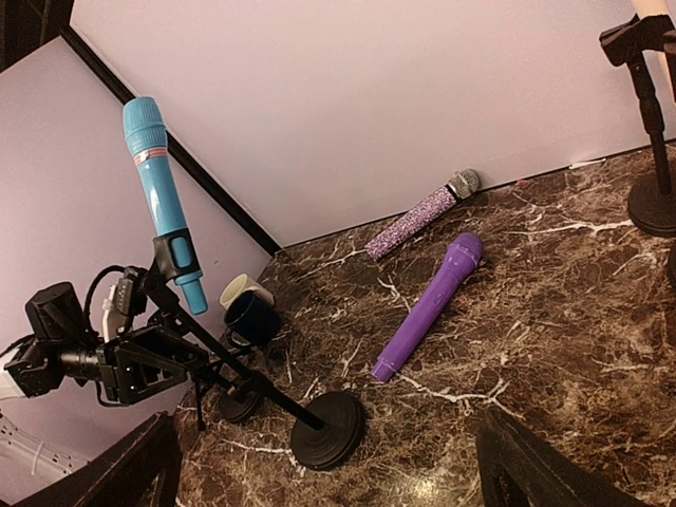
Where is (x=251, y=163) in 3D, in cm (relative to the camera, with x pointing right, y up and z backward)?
(-18.6, 22.2, -85.1)

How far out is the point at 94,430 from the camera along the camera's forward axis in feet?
2.156

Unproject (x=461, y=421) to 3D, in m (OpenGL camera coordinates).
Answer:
(0.139, -0.175, -0.334)

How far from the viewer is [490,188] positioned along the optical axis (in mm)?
605

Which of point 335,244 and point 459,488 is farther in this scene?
point 335,244

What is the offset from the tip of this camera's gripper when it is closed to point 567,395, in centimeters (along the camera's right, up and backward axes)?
(22.6, -8.2, -18.0)

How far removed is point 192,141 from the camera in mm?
886

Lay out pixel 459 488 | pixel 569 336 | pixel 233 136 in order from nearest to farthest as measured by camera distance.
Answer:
pixel 459 488, pixel 569 336, pixel 233 136

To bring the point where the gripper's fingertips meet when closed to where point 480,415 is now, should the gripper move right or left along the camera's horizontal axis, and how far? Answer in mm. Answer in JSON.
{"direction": "right", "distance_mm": 156}

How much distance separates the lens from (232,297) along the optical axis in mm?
789

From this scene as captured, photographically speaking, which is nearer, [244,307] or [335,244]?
[244,307]

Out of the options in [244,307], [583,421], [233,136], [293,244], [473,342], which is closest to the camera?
[583,421]

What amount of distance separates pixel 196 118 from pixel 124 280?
0.597m

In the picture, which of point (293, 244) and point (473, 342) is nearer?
point (473, 342)

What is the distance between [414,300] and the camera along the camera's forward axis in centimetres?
52.0

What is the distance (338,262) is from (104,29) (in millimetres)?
847

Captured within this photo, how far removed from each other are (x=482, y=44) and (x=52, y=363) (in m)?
0.721

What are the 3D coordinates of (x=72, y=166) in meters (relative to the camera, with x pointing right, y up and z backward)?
(-0.634, 0.218, -0.726)

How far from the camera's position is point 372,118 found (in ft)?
2.022

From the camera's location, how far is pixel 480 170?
0.592 metres

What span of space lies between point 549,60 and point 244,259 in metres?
0.893

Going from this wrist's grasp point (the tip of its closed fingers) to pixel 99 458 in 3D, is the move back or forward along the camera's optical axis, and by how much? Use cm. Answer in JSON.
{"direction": "back", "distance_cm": 3.0}

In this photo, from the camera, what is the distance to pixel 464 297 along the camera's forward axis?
45.9 cm

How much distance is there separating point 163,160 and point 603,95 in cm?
58.0

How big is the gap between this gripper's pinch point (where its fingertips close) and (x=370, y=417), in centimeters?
36.0

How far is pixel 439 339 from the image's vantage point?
17.14 inches

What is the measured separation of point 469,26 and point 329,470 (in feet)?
2.040
